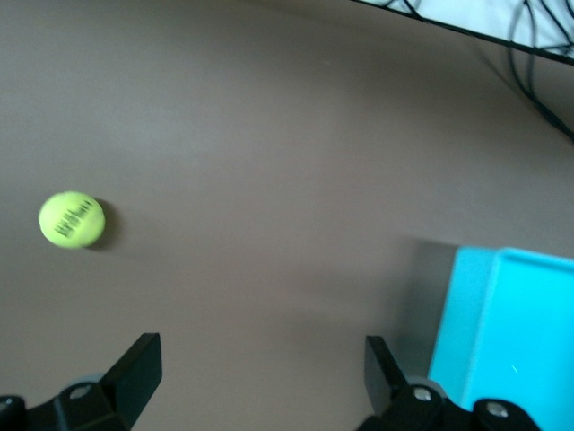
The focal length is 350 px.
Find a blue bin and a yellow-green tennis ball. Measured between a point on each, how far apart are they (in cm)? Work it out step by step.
Blue bin: pixel (505, 345), depth: about 46.1 cm
Yellow-green tennis ball: pixel (70, 217), depth: about 39.0 cm
Gap across the image: about 56.5 cm
Depth gap = 46.1 - 39.0 = 7.1 cm
Distance = sqrt(gap across the image^2 + depth gap^2) = sqrt(56.5^2 + 7.1^2) = 56.9 cm
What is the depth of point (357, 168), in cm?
44.4
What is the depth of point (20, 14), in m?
0.428
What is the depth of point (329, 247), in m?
0.449
